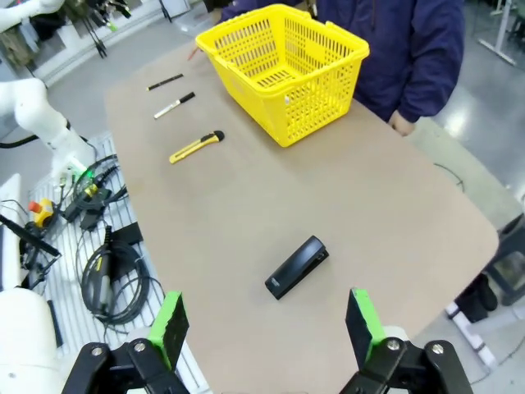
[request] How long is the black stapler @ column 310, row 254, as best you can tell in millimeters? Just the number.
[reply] 112
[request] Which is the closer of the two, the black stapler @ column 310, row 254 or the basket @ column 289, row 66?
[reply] black stapler
